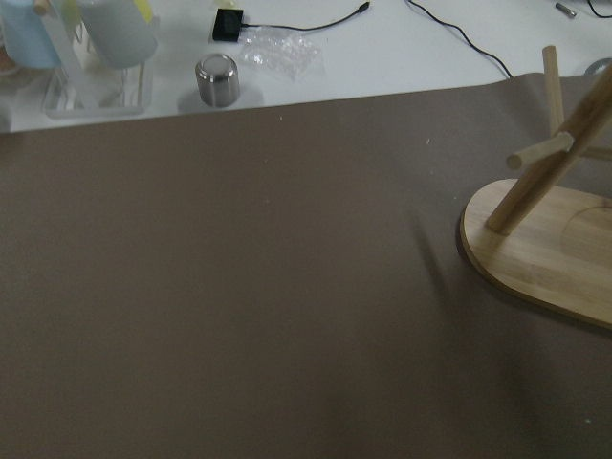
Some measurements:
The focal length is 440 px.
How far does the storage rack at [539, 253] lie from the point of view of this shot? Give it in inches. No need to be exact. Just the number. 16
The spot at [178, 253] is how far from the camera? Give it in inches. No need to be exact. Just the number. 16
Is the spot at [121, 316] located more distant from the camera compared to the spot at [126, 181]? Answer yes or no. no
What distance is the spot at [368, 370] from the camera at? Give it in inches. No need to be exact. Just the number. 14
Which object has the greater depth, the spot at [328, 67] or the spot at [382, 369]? spot at [328, 67]
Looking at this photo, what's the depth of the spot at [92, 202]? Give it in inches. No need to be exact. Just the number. 17
